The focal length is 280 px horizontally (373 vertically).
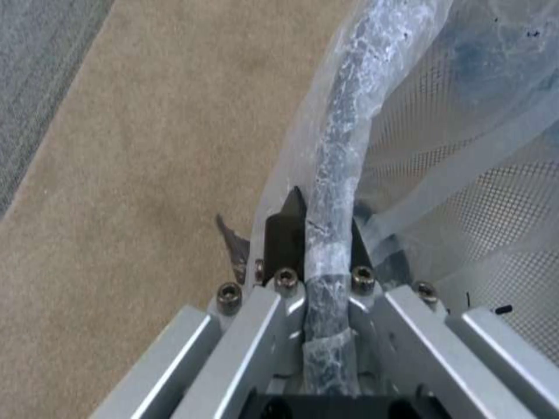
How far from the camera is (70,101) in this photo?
47.8 cm

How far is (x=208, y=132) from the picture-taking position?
0.48 metres

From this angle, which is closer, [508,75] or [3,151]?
[508,75]

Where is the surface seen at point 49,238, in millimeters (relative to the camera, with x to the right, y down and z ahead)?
(-337, 28, 407)

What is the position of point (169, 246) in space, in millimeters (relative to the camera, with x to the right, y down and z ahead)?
(-164, 38, 417)

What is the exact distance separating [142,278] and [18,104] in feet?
1.10

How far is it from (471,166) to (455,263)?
0.07 m

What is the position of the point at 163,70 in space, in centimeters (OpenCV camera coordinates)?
(-21.2, -19.4, 51.3)

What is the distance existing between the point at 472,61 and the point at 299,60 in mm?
412

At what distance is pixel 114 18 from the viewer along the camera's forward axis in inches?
21.39

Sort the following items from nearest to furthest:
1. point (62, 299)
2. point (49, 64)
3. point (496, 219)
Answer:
point (496, 219) → point (62, 299) → point (49, 64)

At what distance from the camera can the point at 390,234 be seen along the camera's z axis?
0.878ft

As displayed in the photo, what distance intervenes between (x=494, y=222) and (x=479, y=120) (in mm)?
63

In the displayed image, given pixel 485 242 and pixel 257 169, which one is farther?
pixel 257 169

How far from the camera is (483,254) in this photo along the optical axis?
0.738 feet

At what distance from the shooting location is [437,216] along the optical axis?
241 millimetres

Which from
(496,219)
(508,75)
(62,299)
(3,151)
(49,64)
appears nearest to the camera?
(508,75)

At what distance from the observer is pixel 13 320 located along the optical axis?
1.222 feet

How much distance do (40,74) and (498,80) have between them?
2.167 feet

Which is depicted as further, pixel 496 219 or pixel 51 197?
pixel 51 197

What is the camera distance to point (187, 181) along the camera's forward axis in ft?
1.48

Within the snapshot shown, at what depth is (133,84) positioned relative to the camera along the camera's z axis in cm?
49.9

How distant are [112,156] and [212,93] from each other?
183mm
